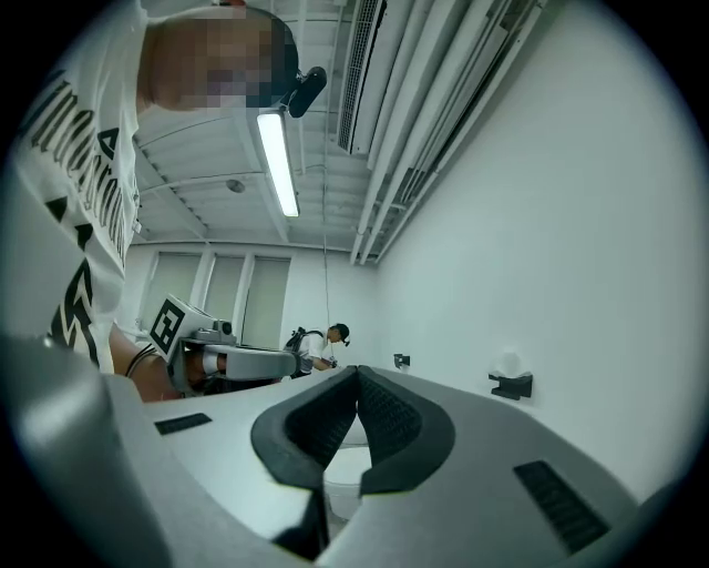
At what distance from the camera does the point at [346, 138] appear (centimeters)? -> About 103.0 cm.
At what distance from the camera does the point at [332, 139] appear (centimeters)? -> About 124.1 cm.
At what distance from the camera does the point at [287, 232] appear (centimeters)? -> About 262.8 cm.
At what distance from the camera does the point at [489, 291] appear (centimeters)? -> About 74.1 cm.
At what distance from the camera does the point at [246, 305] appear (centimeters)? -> About 271.9 cm.
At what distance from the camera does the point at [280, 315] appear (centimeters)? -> About 273.9 cm.
